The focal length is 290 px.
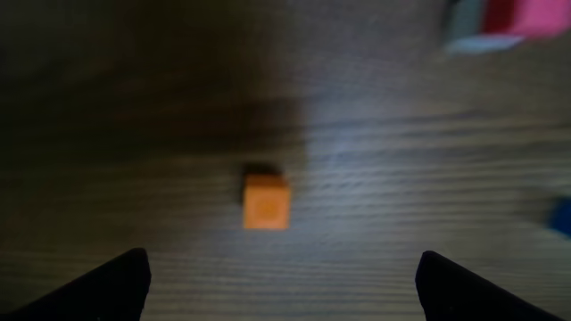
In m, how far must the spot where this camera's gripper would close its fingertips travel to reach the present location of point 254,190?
0.08

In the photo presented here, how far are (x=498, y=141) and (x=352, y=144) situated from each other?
0.11 metres

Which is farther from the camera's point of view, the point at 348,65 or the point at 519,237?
the point at 519,237

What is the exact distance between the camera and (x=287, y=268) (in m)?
0.21

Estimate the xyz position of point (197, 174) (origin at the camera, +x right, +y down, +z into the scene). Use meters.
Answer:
(-0.054, 0.009, 0.190)

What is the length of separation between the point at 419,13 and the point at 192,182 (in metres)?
0.18

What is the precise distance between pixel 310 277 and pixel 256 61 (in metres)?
0.16

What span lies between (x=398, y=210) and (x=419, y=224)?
2.2 centimetres

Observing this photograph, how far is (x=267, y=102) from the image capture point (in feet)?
0.61

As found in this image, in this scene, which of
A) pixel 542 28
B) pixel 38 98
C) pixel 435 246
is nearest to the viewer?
pixel 542 28

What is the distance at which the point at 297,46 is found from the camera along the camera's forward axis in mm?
182

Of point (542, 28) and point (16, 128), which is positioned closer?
point (542, 28)

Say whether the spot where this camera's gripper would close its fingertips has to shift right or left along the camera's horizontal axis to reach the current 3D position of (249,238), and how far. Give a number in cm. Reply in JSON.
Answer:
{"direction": "left", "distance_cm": 2.2}

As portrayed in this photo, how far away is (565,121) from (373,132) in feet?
0.49

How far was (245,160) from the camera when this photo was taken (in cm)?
19.2

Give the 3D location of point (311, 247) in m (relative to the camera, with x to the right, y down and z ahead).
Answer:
(0.023, 0.063, 0.210)

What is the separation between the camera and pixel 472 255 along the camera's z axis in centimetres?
22.8

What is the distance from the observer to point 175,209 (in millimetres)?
193

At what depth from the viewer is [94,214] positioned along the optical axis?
187mm

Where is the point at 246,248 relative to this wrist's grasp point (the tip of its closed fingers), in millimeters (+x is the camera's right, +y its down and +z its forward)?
(-24, 26, 107)

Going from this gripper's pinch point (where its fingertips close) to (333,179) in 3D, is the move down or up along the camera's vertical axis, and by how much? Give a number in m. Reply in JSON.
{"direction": "up", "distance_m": 0.023}

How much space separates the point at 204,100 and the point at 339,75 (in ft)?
0.29

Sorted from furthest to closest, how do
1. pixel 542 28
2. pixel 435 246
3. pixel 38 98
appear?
pixel 435 246
pixel 38 98
pixel 542 28

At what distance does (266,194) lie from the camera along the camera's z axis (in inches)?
6.88

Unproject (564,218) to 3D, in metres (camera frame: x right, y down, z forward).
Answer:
(0.220, 0.045, 0.223)

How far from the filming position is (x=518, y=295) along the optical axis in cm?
24.2

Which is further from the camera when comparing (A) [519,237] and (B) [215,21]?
(A) [519,237]
